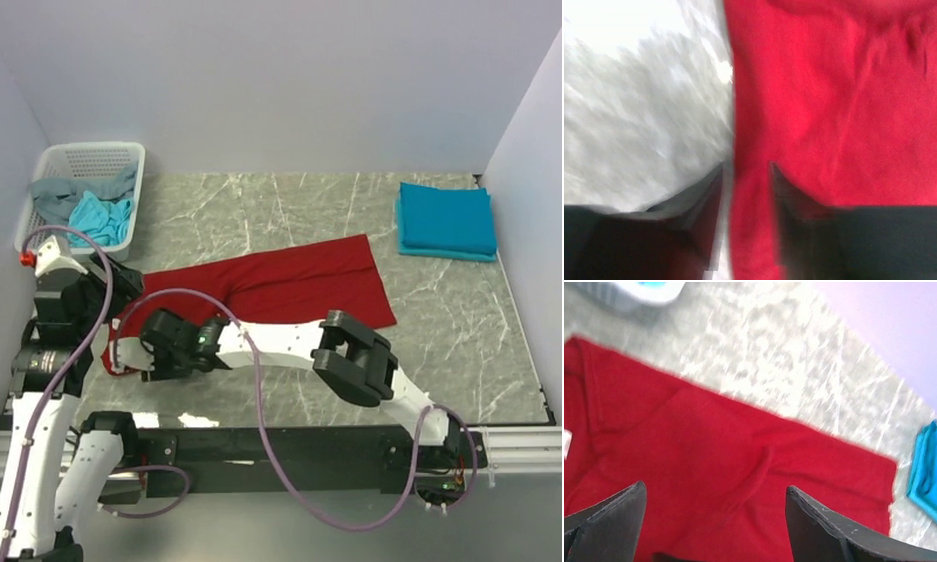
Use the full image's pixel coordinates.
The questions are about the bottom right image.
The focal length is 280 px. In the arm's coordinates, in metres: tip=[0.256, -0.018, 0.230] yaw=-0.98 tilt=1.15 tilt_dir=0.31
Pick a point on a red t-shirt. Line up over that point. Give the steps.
Red t-shirt: at (713, 449)
Going straight down, the gripper lands at: (623, 500)
Error right in the image ≈ 0.110 m
Error up in the image ≈ 0.073 m
Image right, in the arm's axes = (cos(yaw), sin(yaw)) = (cos(-0.98), sin(-0.98)) = (0.557, -0.830)
Image up, in the arm's axes = (-sin(yaw), cos(yaw)) = (0.830, 0.557)
Move = error right × image right + error up × image up = 0.110 × (0.557, -0.830) + 0.073 × (0.830, 0.557) = (0.122, -0.051) m
Target = tip + move = (0.256, -0.018) + (0.122, -0.051) = (0.378, -0.069) m
Distance to move = √(0.122² + (-0.051)²) = 0.132 m
Already lined up (within 0.02 m)? 0.132 ≥ 0.02, so no
